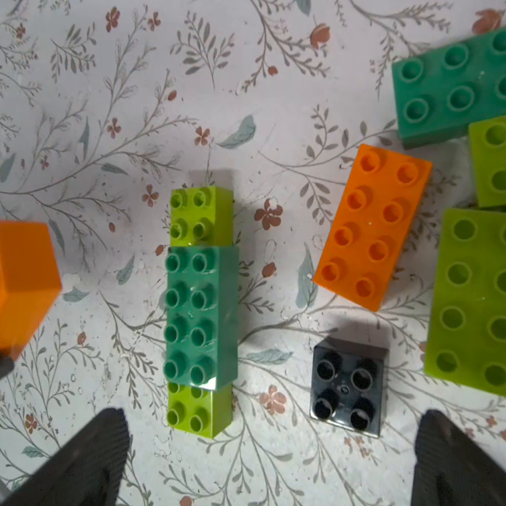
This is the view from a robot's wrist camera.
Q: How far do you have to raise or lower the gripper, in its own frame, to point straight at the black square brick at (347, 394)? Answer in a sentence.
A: The up/down offset of the black square brick at (347, 394) from the tool axis, in gripper coordinates, is 1.5 in down.
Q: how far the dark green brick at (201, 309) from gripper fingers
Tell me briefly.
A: About 2.9 in straight-line.
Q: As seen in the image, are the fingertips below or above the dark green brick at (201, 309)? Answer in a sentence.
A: The fingertips appear below the dark green brick at (201, 309) in the image.
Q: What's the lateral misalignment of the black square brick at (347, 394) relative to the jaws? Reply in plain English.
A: Roughly 1.3 in to the right for the black square brick at (347, 394).
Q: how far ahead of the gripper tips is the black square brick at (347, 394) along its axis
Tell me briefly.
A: Approximately 1.7 in.
